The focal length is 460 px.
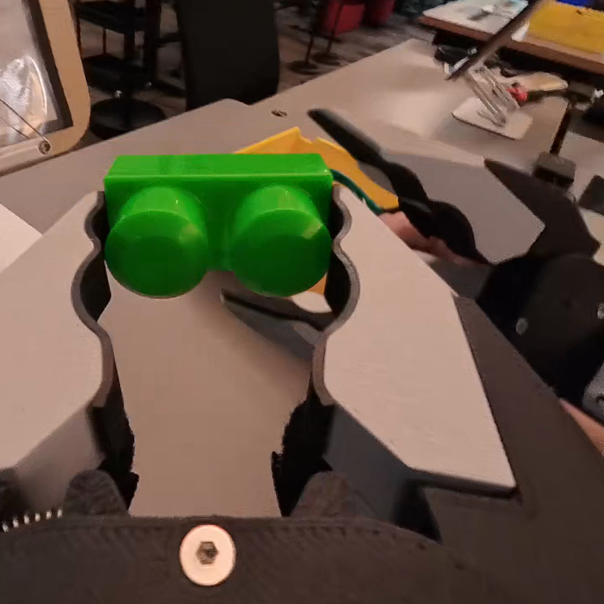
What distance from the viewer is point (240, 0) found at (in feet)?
3.405

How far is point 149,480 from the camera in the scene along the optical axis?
0.350 metres

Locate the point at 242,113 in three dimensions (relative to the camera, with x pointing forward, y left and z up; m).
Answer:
(0.855, 0.118, 0.373)

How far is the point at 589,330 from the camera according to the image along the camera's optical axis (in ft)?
0.726

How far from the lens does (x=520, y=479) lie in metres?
0.071

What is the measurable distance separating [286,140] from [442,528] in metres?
0.592

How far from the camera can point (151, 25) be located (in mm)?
2133

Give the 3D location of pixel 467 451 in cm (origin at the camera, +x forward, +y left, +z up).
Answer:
(7.3, -2.2, -1.9)

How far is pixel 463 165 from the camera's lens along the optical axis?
166mm

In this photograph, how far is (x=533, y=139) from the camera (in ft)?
3.964

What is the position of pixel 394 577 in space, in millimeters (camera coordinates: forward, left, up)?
(56, -9, -28)

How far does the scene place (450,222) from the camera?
0.599ft

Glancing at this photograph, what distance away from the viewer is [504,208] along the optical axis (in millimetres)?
181
